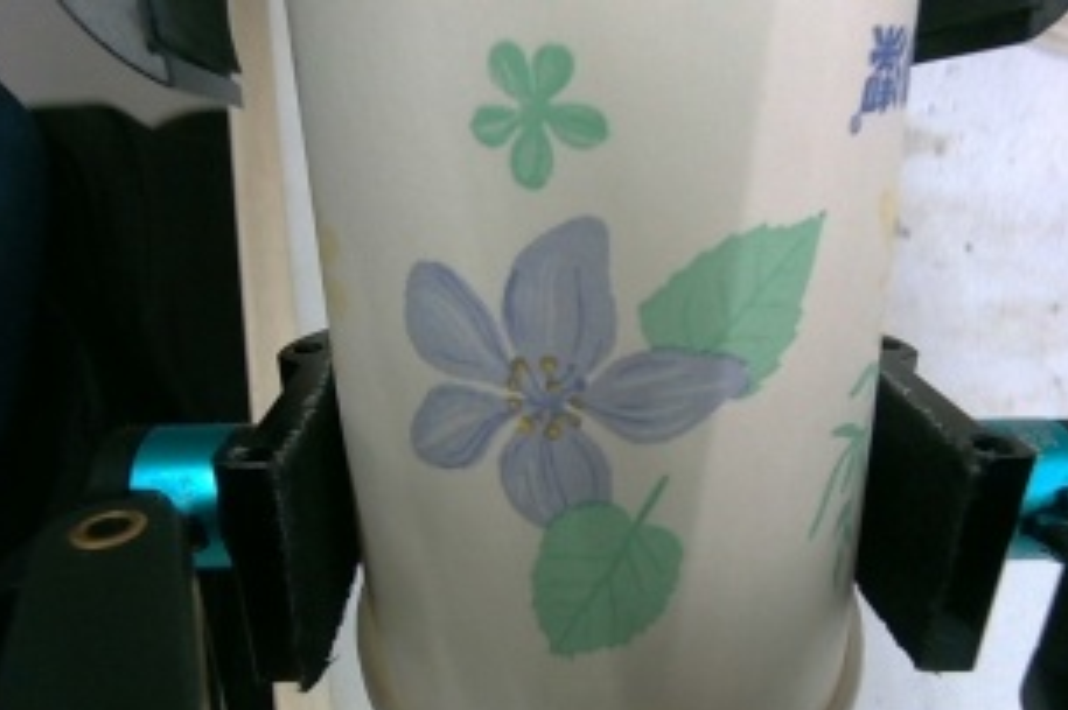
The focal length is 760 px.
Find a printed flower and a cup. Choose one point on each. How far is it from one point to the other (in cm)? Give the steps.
Printed flower: pixel (541, 386), depth ≈ 7.0 cm
Cup: pixel (604, 166), depth ≈ 6.2 cm
Offset in the image plane ≈ 1.9 cm
Depth offset = 7.0 - 6.2 = 0.8 cm
Distance = √(offset in the image plane² + depth offset²) = √(1.9² + 0.8²) = 2.1 cm
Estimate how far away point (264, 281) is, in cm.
20.3
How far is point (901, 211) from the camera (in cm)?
20.9
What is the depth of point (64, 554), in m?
0.067
